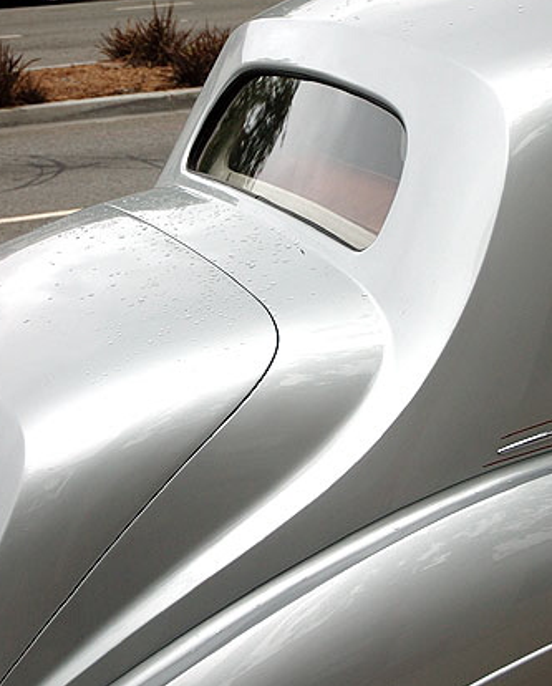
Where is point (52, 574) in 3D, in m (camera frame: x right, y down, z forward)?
(-0.32, 0.33, 1.95)

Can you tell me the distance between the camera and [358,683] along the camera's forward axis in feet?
6.27

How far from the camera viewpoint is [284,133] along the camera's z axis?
2.87 m

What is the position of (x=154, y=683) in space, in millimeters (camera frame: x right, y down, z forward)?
(-170, 479, 1908)

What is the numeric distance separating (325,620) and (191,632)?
0.20 metres

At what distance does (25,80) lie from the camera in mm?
12401

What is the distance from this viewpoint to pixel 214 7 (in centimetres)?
2076

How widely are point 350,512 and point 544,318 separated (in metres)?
0.43

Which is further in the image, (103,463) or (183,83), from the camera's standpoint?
(183,83)

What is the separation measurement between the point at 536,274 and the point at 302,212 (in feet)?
2.22

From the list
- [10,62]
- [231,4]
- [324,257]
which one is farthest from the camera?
[231,4]

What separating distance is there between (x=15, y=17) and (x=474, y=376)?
1967 cm

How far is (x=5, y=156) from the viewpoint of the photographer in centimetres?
1044

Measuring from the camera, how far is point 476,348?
2048mm

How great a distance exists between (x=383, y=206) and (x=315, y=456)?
59 centimetres

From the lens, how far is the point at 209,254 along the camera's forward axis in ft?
8.30

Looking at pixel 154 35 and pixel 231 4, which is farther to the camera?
pixel 231 4

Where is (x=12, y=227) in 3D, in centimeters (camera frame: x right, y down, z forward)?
(-155, -68, 806)

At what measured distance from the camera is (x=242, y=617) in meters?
1.95

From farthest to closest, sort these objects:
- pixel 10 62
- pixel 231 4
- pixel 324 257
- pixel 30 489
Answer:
pixel 231 4
pixel 10 62
pixel 324 257
pixel 30 489

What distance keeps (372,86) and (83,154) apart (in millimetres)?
7978

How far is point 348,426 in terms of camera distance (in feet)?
6.69

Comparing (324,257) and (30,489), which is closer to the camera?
(30,489)
